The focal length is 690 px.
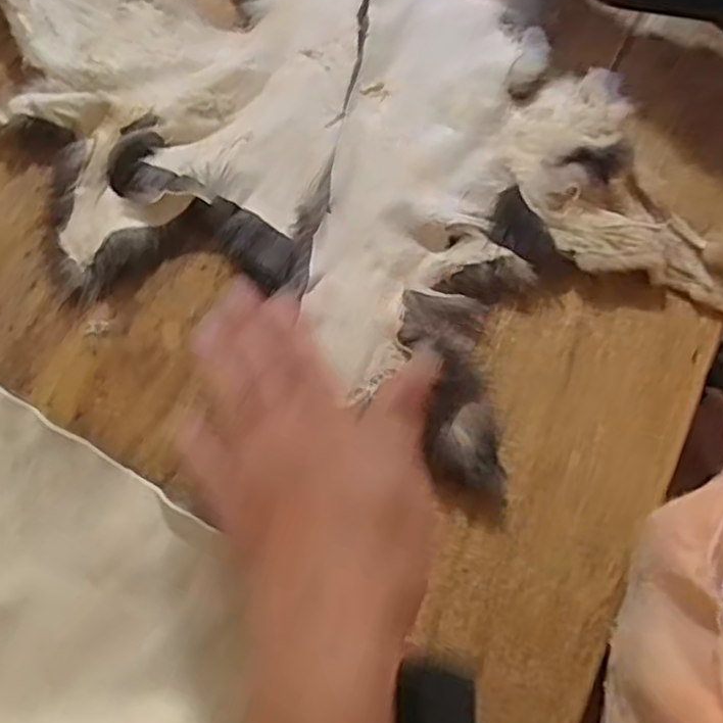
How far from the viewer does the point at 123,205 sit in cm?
37.4

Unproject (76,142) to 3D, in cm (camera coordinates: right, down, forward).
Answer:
(-16.8, -12.9, 38.1)

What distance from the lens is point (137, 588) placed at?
0.323 m

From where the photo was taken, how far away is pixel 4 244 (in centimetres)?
37.8

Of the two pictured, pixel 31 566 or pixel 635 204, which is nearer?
pixel 31 566

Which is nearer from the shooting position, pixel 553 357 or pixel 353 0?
pixel 553 357

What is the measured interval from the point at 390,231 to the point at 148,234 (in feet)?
0.443

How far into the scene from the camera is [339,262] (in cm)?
37.9

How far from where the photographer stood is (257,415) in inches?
10.95

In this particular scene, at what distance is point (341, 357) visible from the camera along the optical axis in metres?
0.369

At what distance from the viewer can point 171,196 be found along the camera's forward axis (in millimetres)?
365

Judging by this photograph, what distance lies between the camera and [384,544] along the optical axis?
0.239 meters

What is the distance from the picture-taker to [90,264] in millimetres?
368

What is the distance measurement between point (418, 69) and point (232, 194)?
5.49 inches

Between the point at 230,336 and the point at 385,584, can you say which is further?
the point at 230,336

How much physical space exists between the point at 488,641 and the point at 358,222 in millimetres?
216

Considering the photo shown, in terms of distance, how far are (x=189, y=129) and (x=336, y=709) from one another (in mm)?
314

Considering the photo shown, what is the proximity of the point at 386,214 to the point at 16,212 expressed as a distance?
218 millimetres

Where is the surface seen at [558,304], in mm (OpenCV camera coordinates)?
(105, -32, 391)

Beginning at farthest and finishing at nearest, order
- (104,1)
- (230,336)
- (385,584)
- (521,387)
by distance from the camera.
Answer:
1. (104,1)
2. (521,387)
3. (230,336)
4. (385,584)

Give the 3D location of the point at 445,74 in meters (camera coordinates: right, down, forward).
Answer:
(0.051, -0.175, 0.412)

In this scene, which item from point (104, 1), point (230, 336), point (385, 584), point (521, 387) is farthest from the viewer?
point (104, 1)

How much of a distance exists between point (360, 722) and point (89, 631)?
0.161 metres
